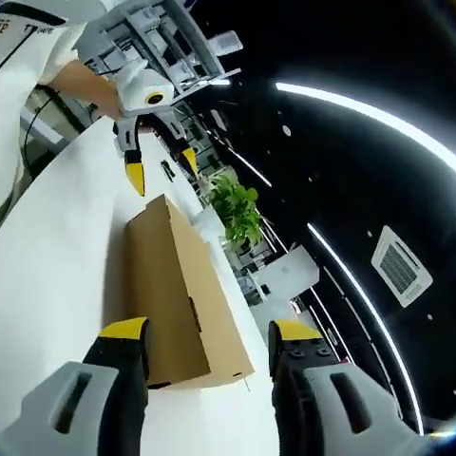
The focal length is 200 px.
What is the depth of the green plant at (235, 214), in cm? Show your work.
Actual span ≈ 31.4 cm
Endpoints: (231, 179), (240, 246)
Span in pixels = √((240 - 231)² + (246 - 179)²) = 68 px
Distance = focal length × actual span / span in pixels = 200 × 31.4 / 68 = 92.4 cm
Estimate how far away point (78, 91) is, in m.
0.26
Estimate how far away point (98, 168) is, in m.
0.35
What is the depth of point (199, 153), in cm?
527.5
